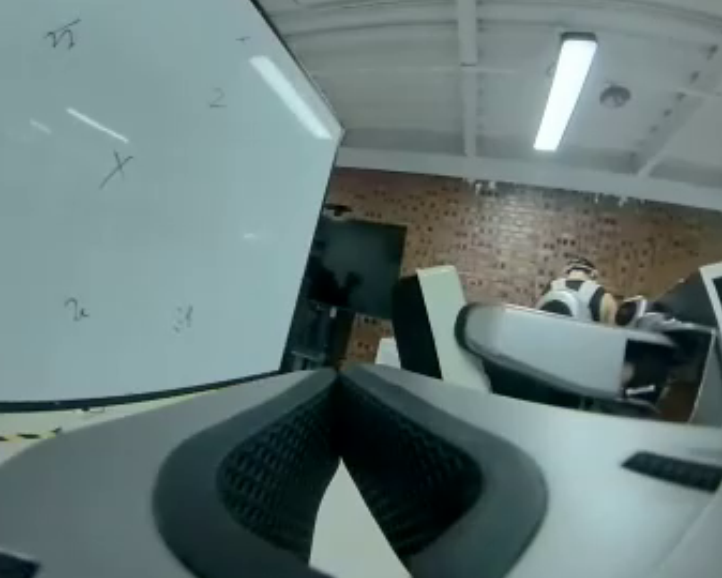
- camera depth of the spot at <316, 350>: 9.1 ft
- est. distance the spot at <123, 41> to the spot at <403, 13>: 6.2 ft
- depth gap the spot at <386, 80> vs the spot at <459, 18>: 2.9 ft
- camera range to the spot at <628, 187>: 7.9 ft
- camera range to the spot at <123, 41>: 1.1 ft
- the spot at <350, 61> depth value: 6.8 ft
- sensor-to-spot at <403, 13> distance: 5.0 ft
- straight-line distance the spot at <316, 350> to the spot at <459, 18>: 8.6 ft
